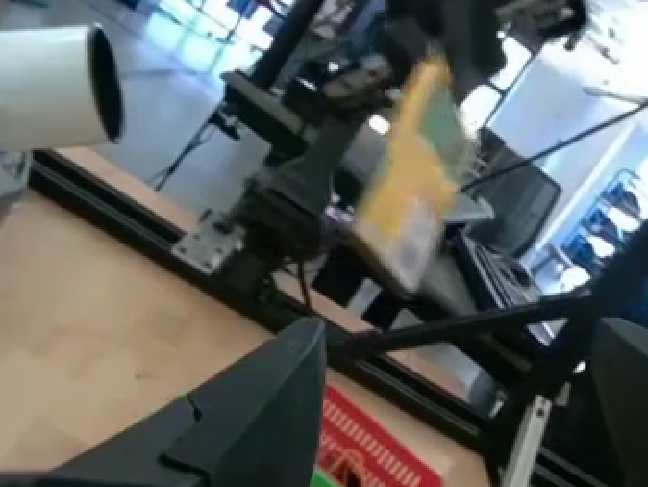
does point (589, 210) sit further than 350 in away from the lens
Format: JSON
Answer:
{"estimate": false}
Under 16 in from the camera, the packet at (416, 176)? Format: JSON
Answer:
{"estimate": true}
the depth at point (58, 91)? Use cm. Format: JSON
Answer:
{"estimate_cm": 55.3}
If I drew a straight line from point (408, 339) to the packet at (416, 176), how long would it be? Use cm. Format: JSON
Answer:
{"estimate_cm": 45.3}
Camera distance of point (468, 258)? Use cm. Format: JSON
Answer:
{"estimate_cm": 116.0}
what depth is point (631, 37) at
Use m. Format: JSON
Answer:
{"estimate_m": 4.368}
